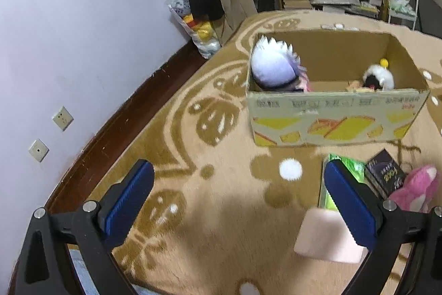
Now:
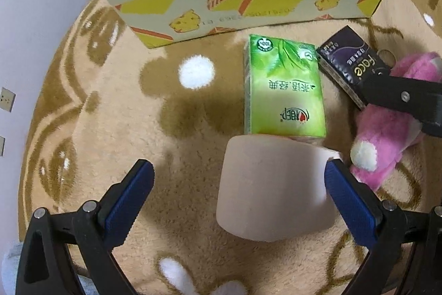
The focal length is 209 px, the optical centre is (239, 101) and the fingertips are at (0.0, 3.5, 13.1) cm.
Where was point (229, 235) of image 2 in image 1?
[298, 269]
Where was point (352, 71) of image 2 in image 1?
[382, 178]
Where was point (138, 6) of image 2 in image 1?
[268, 122]
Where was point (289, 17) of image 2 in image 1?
[350, 141]
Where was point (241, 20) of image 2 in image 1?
[322, 140]
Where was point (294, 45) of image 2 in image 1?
[353, 162]
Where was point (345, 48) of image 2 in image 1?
[381, 163]
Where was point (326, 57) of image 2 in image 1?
[369, 169]
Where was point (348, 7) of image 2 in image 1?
[387, 135]
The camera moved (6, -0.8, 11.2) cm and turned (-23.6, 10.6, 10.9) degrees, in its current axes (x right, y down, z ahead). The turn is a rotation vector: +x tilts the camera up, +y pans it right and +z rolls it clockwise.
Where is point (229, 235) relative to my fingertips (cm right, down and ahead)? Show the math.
Match in image 1: (298, 269)
Lens distortion: too large to triangulate
Depth ≈ 12.9 cm
Right of the camera ≈ -0.7 cm
Down from the camera ≈ 9.7 cm
From the fingertips = (right, down, depth) - fingertips = (-0.7, 9.7, 12.9) - (0.0, 3.5, 13.1) = (-0.7, 6.2, -0.2) cm
Is that point where the fingertips would close? no
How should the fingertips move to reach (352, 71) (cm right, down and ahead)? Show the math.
Match in image 1: (382, 178)
Lens distortion: too large to triangulate
Depth ≈ 14.2 cm
Right of the camera ≈ 8.6 cm
Down from the camera ≈ -2.3 cm
From the fingertips = (right, down, depth) - fingertips = (8.6, -2.3, 14.2) - (0.0, 3.5, 13.1) = (8.6, -5.8, 1.1) cm
Is that point where the fingertips would close? no
